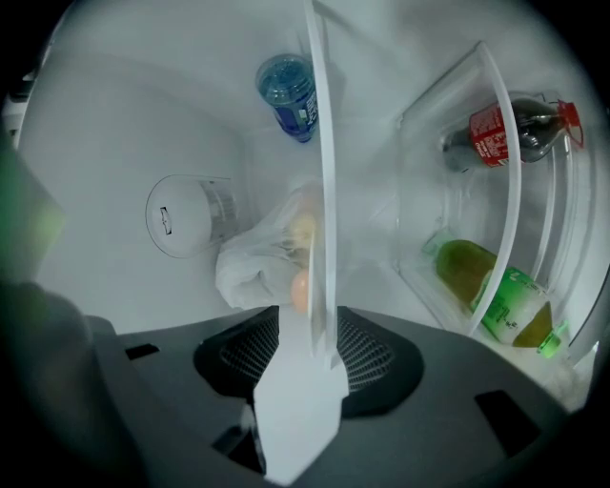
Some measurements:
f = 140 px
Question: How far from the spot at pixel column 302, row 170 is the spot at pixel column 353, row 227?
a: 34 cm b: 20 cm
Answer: b

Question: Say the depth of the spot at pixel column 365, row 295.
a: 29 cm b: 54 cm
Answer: a

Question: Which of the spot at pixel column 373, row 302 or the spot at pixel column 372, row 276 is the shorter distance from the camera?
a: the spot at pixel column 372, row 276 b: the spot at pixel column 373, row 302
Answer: b

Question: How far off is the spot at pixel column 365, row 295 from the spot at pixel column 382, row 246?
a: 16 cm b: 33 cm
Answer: a

